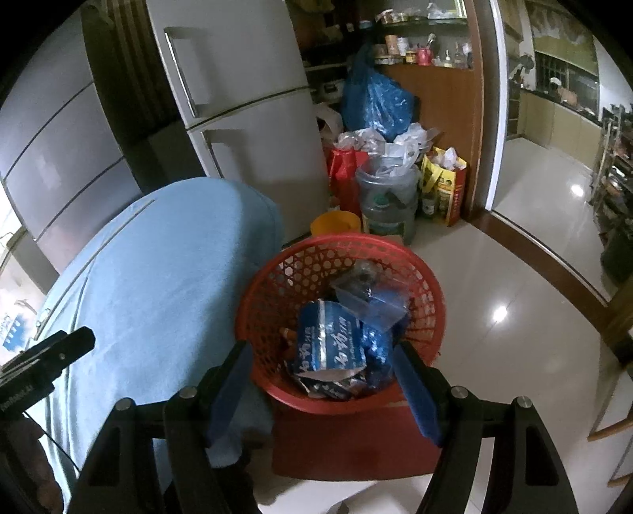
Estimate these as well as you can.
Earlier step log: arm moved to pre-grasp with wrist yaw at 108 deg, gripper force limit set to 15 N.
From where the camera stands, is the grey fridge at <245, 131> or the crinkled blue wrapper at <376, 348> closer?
the crinkled blue wrapper

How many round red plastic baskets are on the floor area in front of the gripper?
Just one

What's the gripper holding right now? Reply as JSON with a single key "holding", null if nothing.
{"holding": null}

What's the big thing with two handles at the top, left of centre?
It's a two-door fridge in a light grey or silver finish.

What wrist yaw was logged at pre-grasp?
The wrist yaw was logged at 108 deg.

